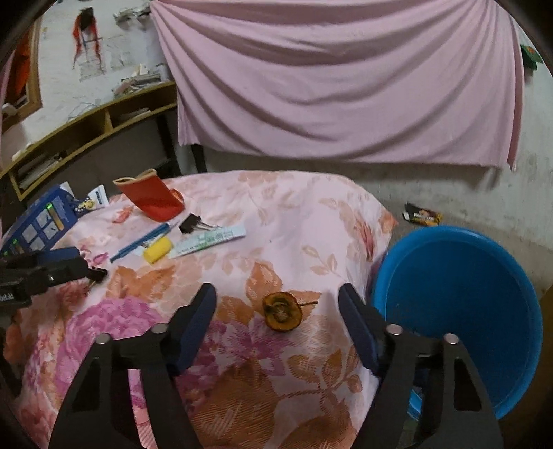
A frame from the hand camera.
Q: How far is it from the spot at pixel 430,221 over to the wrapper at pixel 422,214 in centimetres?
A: About 6.1 cm.
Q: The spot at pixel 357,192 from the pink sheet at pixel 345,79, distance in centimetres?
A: Roughly 74.2 cm in a straight line.
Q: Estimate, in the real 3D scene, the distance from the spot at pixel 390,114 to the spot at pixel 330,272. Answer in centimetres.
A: Around 86.8 cm.
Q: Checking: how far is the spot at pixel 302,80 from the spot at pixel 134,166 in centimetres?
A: About 114.7 cm.
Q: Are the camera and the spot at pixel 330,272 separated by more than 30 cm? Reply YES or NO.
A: NO
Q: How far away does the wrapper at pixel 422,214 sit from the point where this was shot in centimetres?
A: I'd estimate 91.5 cm.
